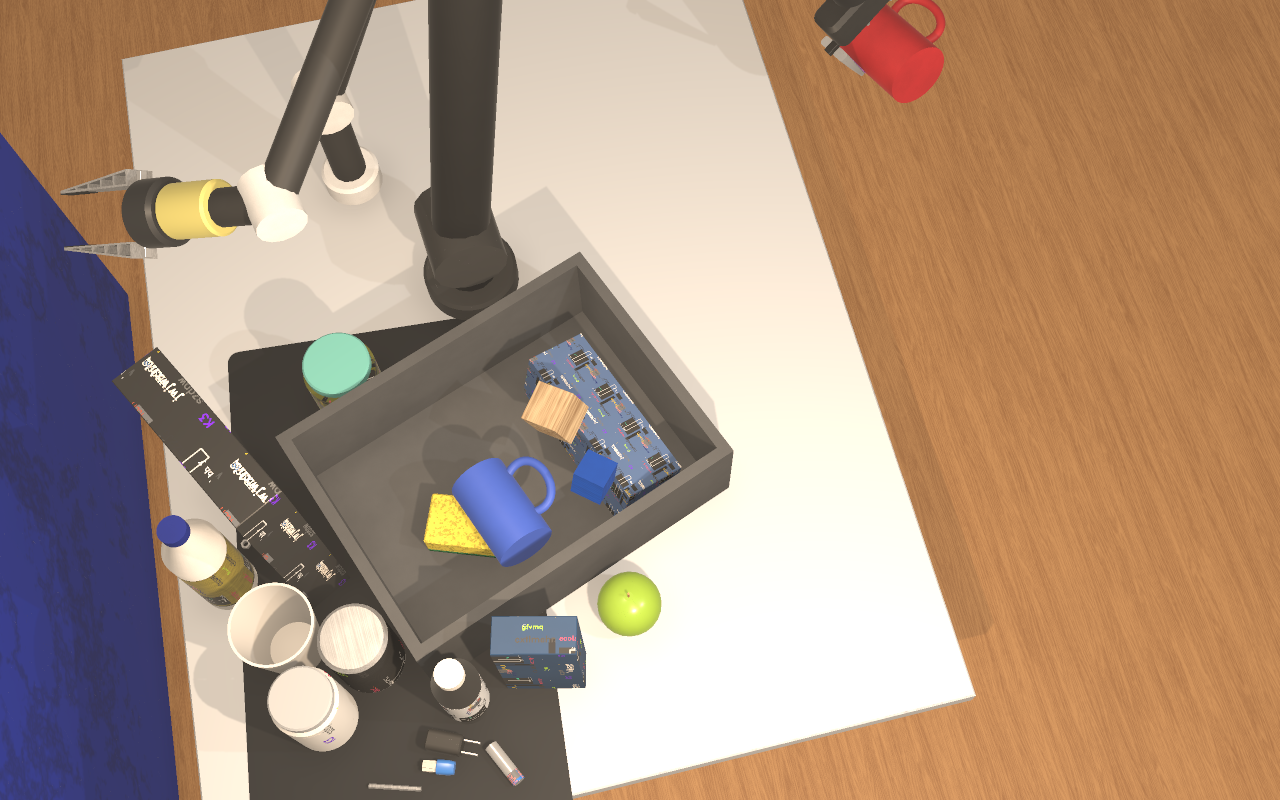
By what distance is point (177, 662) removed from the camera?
6.977 ft

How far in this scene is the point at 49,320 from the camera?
1.95 metres

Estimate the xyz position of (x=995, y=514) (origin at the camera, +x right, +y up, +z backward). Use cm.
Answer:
(57.5, -18.5, -219.8)

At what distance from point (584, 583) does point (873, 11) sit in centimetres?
69.7

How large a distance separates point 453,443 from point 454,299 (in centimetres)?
17.7

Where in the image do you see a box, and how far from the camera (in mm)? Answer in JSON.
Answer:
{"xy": [605, 421], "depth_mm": 1525}

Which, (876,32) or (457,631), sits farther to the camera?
(876,32)

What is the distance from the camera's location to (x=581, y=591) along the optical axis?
60.38 inches

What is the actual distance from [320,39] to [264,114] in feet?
1.42

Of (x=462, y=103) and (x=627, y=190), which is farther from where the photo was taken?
(x=627, y=190)

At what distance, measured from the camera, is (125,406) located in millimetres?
2221

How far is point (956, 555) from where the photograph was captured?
2.17m

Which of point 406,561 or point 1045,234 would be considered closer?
point 406,561

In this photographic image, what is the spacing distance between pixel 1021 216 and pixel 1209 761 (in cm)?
96.2

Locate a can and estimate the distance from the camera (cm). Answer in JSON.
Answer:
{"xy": [361, 648], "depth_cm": 140.1}

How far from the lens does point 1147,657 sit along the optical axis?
82.81 inches

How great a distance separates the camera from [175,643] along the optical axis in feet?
7.02

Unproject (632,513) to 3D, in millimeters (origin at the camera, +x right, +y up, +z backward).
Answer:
(-8, -120, -1442)

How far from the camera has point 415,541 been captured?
5.106 feet
